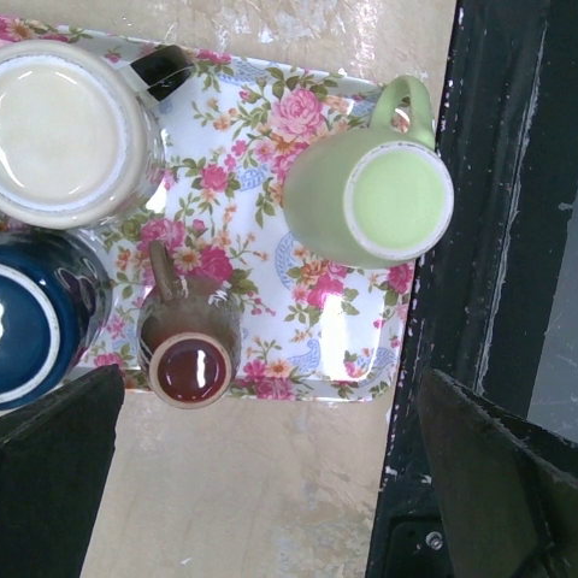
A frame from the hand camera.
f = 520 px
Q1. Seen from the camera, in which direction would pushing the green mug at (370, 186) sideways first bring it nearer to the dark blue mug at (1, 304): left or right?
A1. Left.

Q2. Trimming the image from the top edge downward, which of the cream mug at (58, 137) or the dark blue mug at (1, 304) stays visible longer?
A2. The dark blue mug.

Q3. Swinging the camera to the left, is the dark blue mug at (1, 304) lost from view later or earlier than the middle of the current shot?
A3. Later.

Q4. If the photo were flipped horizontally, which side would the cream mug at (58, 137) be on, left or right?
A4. Right.

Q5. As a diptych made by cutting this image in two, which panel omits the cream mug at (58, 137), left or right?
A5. Right.

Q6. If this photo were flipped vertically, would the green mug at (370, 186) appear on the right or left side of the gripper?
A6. Right.

